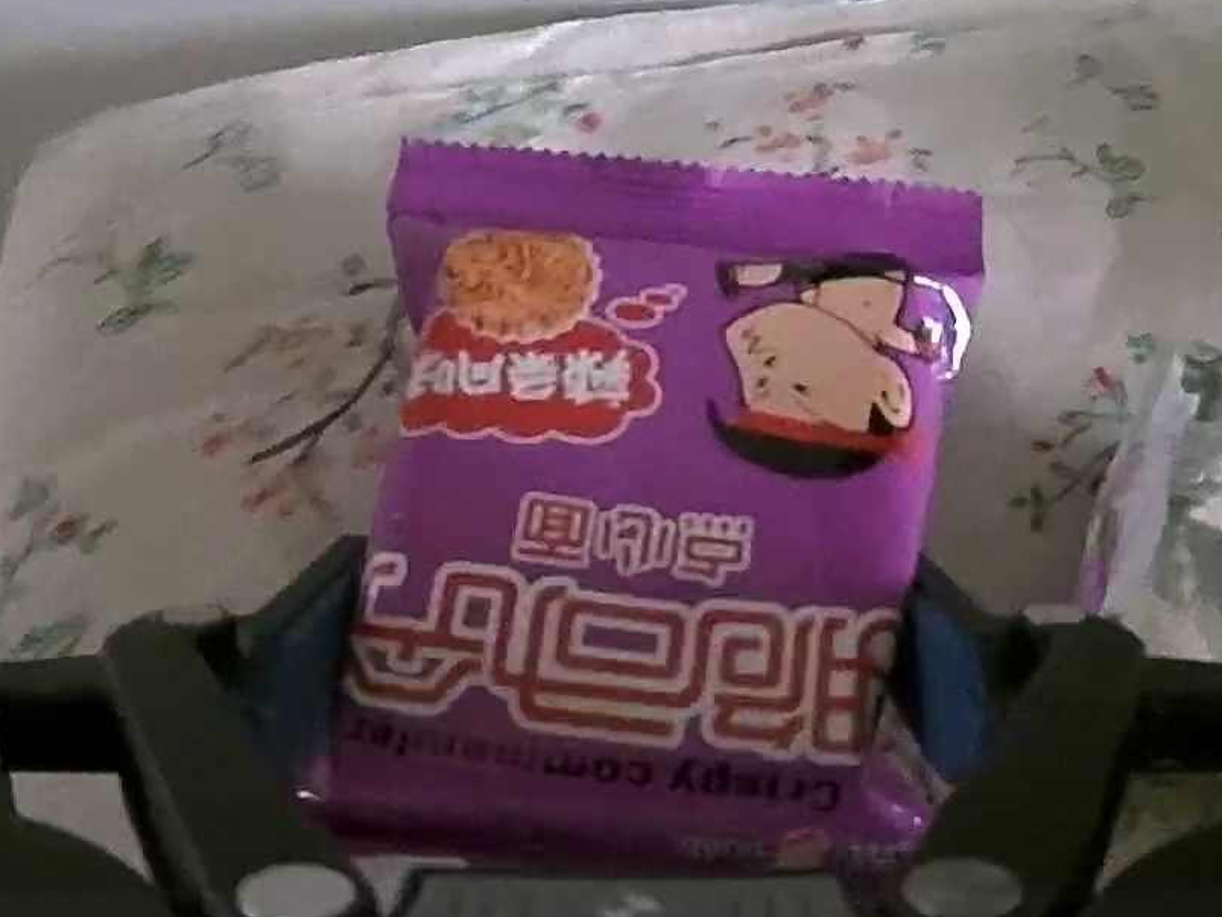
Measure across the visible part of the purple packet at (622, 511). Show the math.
True size ≈ 6.6 cm
Edges: (380, 485), (924, 544)
Apparent size = √((924 - 380)² + (544 - 485)²) = 547 px
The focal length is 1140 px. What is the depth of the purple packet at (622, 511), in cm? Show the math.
Depth = focal length × true size / apparent size = 1140 × 6.6 / 547 = 13.8 cm
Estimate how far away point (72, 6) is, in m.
0.28
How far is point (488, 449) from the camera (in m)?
0.14
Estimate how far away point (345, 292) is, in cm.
20.1
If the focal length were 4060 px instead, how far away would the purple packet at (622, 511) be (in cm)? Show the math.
Depth = focal length × true size / apparent size = 4060 × 6.6 / 547 = 49.0 cm
